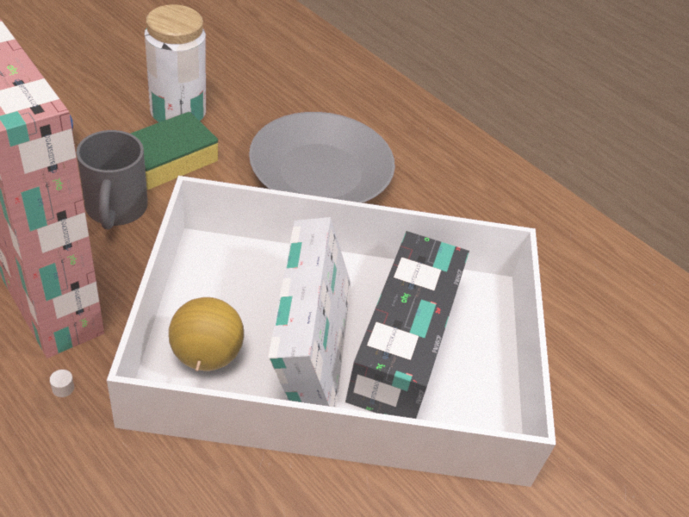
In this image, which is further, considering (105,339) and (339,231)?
(339,231)

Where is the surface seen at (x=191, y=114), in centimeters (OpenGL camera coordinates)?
(-18.5, 17.5, -99.9)

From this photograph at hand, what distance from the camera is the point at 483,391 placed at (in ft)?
2.660

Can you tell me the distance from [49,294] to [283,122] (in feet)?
1.339

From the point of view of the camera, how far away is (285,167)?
1.000 metres

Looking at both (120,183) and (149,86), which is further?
(149,86)

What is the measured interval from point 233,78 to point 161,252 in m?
0.391

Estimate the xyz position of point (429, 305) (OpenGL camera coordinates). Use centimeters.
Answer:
(8.1, -4.5, -78.9)

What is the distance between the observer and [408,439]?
0.710 meters

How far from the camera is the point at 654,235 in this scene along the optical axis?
7.898 feet

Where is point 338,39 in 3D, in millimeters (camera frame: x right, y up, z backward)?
(-8, 322, -1211)

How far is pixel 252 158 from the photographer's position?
97.4 cm

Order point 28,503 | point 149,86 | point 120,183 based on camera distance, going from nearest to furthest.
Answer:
point 28,503
point 120,183
point 149,86

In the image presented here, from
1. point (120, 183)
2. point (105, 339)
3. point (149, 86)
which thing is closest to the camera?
point (105, 339)

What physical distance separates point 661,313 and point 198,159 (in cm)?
55.6

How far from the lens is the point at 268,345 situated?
2.686 feet

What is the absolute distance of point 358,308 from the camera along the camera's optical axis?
86.4cm

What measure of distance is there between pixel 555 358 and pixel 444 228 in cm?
17.6

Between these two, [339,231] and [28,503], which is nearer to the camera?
[28,503]

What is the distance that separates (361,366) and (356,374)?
1.4 cm

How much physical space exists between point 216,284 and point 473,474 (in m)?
0.324

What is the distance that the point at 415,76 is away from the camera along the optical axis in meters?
2.817

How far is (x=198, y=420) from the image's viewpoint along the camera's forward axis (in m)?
0.719
